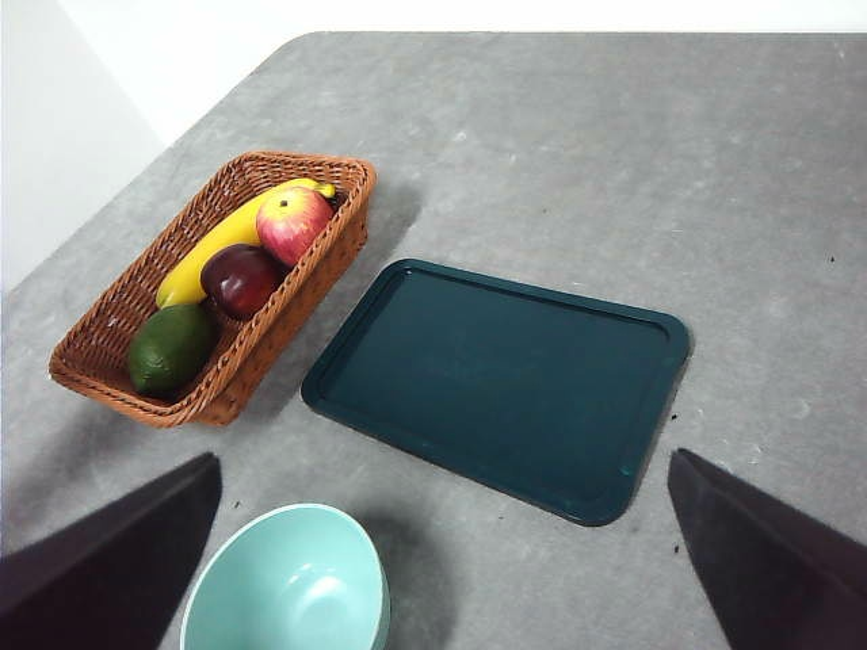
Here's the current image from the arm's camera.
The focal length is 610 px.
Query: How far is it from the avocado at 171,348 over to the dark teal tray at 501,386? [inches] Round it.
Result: 11 inches
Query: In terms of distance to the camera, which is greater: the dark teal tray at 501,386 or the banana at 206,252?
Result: The banana
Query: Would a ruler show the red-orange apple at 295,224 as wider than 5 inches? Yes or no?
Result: No
